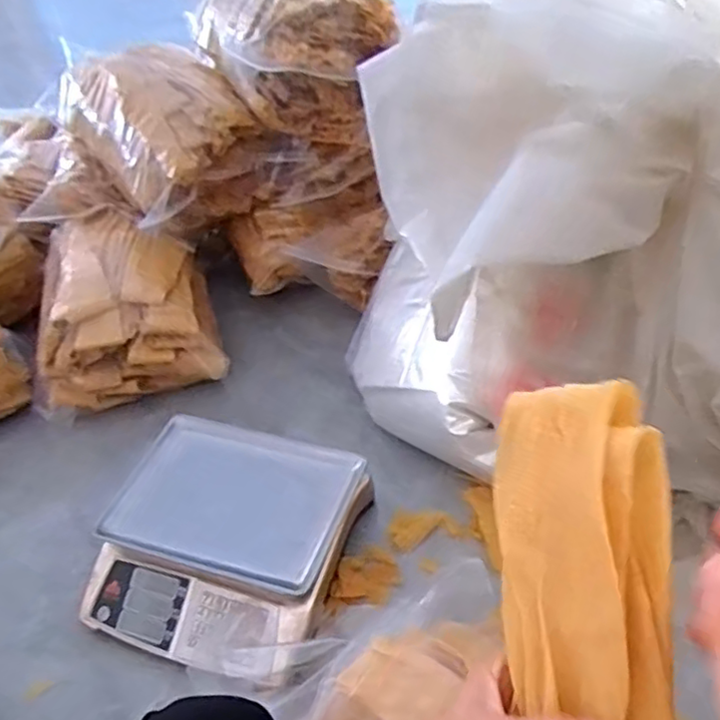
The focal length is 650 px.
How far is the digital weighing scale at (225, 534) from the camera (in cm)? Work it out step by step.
Opposite edges: (272, 434), (171, 662)
Real span ≈ 36.2 cm
Apparent span = sqrt((272 - 171)^2 + (662 - 434)^2) = 249 px
Distance from the camera = focal length * real span / apparent span = 650 * 36.2 / 249 = 94.5 cm
